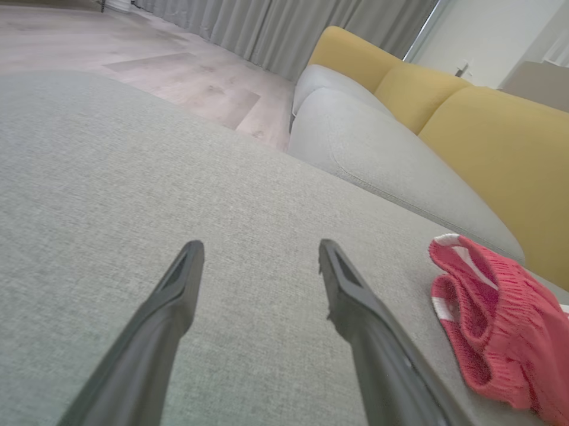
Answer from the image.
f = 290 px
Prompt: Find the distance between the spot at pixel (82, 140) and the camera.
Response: The distance from the camera to the spot at pixel (82, 140) is 220 mm.

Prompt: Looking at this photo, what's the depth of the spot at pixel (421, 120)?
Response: The photo places the spot at pixel (421, 120) at a depth of 1659 mm.

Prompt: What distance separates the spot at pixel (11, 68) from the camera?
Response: The depth of the spot at pixel (11, 68) is 961 mm.

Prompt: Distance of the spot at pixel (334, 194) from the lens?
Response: The spot at pixel (334, 194) appears at a camera distance of 347 mm.

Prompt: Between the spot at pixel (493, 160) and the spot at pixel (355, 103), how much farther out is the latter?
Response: Measured from the camera, the spot at pixel (355, 103) sits behind the spot at pixel (493, 160) by 204 mm.

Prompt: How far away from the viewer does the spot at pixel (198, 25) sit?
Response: Looking through the camera, the spot at pixel (198, 25) is about 3221 mm away.

